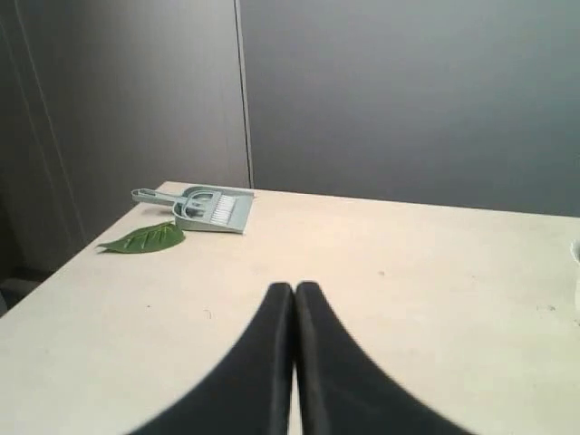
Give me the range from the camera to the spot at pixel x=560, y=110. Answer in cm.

82.3 centimeters.

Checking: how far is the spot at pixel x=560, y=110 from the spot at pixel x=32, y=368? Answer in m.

0.895 meters.

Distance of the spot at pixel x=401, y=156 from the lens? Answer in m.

0.940 meters.

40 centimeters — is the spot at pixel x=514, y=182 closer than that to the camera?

No.

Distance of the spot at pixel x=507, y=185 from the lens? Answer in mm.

915 millimeters.

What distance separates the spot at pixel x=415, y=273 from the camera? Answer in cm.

54.2 centimeters.

